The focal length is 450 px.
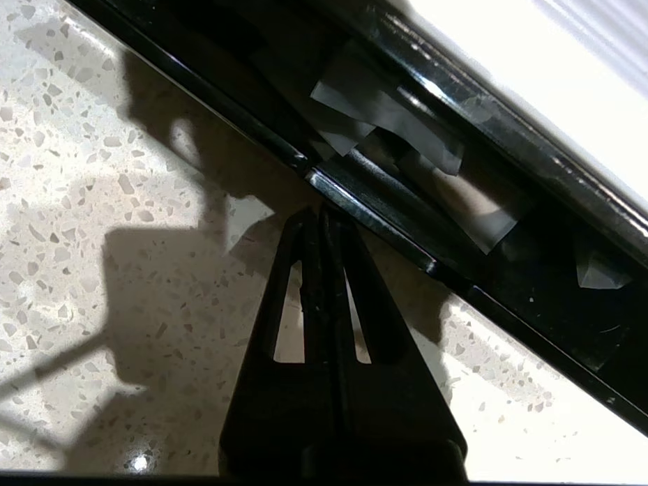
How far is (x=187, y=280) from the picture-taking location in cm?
14.9

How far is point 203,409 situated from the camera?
0.155 m

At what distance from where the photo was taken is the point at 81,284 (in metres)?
0.145

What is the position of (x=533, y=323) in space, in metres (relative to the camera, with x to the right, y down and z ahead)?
(0.062, 0.024, 0.141)

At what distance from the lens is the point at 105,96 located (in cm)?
13.9

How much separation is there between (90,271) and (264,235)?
60 mm

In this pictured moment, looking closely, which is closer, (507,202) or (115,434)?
(507,202)

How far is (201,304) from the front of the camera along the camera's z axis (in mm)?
151

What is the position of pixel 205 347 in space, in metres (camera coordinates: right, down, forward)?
(-0.041, 0.036, 0.153)

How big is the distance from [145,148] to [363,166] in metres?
0.071

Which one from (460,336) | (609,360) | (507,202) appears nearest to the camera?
(507,202)

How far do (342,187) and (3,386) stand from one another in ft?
0.440

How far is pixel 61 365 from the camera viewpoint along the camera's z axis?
147 millimetres

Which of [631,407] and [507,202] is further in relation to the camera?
[631,407]

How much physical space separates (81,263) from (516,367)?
0.513 ft

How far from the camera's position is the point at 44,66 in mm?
136

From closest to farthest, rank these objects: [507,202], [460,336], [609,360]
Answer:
[507,202]
[609,360]
[460,336]

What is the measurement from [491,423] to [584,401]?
3.5 centimetres

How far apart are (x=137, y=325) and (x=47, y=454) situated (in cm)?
5.8

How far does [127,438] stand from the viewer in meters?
0.153

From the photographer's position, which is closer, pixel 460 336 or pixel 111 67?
pixel 111 67

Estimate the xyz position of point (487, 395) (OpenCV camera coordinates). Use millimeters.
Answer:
(59, 56, 170)

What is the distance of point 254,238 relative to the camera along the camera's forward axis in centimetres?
15.0
